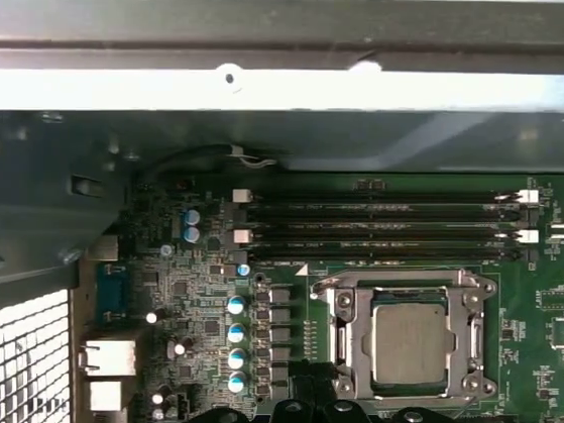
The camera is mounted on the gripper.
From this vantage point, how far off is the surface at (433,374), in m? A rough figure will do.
~0.21 metres
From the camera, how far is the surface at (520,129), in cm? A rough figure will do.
~13 centimetres
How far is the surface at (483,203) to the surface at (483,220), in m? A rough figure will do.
~0.01 metres
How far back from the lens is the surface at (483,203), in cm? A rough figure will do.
~22 centimetres
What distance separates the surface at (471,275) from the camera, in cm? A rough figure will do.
~21 centimetres
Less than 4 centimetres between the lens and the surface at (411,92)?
No
